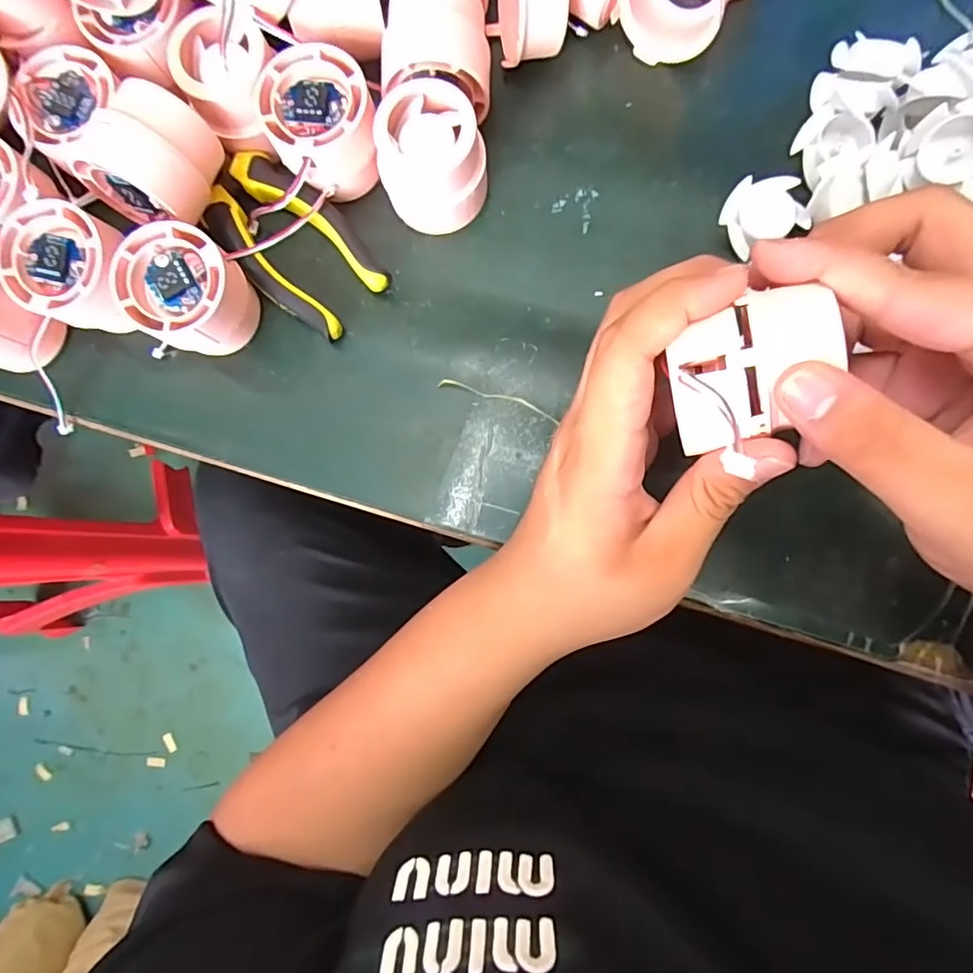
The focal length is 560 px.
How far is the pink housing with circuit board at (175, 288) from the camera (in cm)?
28.2
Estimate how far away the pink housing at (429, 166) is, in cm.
28.1
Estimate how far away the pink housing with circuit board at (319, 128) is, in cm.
28.5
